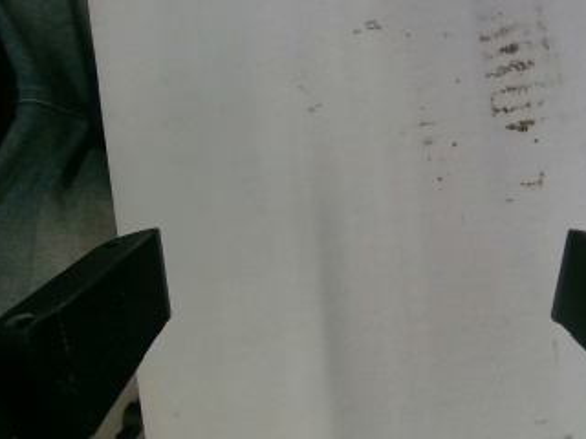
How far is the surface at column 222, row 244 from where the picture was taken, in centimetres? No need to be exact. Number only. 23
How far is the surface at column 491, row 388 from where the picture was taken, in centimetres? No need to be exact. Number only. 21
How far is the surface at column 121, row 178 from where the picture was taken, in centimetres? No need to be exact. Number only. 24
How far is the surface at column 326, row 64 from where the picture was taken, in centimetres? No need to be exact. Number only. 23
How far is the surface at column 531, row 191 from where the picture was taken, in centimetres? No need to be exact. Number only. 22
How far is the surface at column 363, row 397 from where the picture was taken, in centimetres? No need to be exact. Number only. 22
